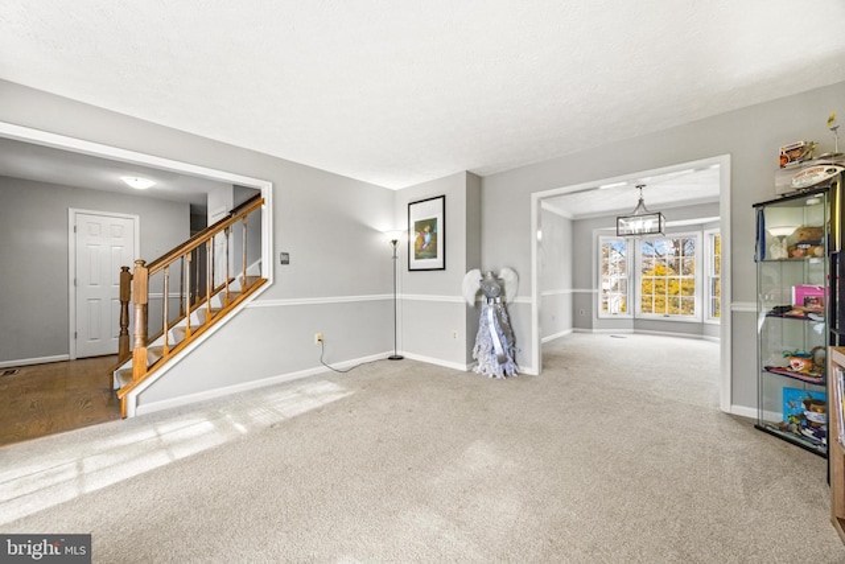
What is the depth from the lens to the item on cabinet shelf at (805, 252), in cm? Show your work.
Opposite edges: (787, 252), (823, 250)
Real span across the line of sight ≈ 24.8 cm
Apparent span = sqrt((823 - 787)^2 + (252 - 250)^2) = 36 px
Focal length ≈ 330 px
Distance from the camera = focal length * real span / apparent span = 330 * 24.8 / 36 = 227.3 cm
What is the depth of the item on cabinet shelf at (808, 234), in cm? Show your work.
Opposite edges: (793, 234), (823, 235)
Real span across the line of sight ≈ 20.3 cm
Apparent span = sqrt((823 - 793)^2 + (235 - 234)^2) = 30 px
Distance from the camera = focal length * real span / apparent span = 330 * 20.3 / 30 = 223.3 cm
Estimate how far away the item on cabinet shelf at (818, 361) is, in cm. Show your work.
Opposite edges: (818, 345), (818, 374)
Real span across the line of sight ≈ 19.3 cm
Apparent span = 374 - 345 = 29 px
Distance from the camera = focal length * real span / apparent span = 330 * 19.3 / 29 = 219.6 cm
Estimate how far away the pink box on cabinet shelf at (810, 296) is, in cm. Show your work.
Opposite edges: (791, 298), (824, 298)
Real span across the line of sight ≈ 22.5 cm
Apparent span = 824 - 791 = 33 px
Distance from the camera = focal length * real span / apparent span = 330 * 22.5 / 33 = 225.0 cm
